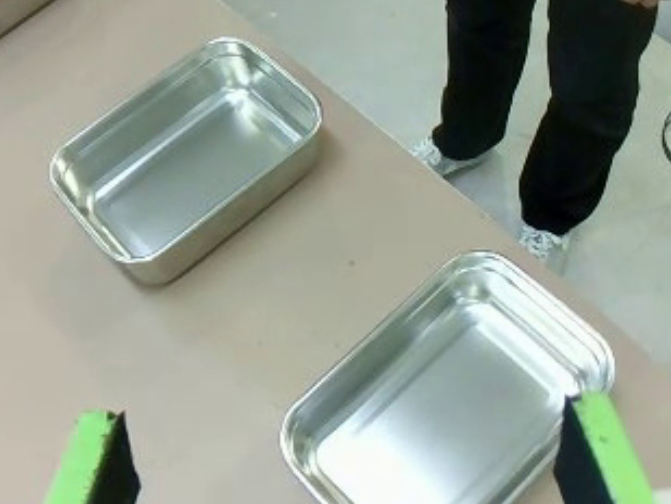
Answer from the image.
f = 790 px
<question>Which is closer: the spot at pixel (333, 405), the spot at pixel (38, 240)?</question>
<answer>The spot at pixel (333, 405) is nearer.</answer>
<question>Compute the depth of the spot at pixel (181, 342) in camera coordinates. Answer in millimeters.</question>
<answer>Around 526mm.</answer>
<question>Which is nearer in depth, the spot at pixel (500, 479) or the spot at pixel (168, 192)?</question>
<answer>The spot at pixel (500, 479).</answer>
